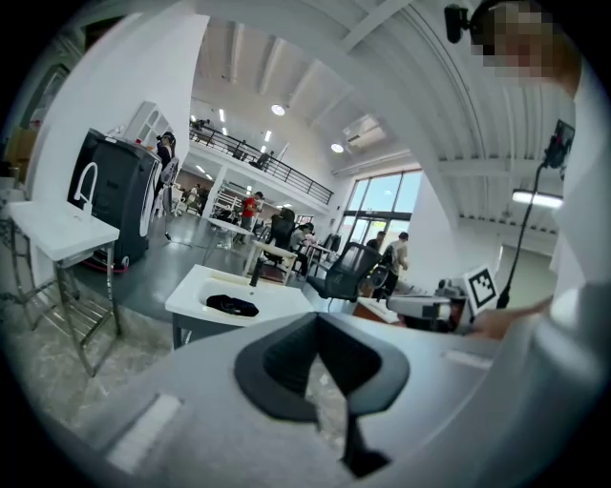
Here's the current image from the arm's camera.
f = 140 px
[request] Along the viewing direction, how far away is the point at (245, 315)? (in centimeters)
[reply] Roughly 53.0 cm
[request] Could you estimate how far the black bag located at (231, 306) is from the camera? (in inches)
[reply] Roughly 19.6 in
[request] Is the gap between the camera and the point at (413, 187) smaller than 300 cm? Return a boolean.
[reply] False
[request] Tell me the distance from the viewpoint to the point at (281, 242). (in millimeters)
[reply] Roughly 2279 mm
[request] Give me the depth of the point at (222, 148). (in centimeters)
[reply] Roughly 454.1 cm
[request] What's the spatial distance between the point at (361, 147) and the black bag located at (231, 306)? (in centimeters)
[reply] Roughly 683.5 cm
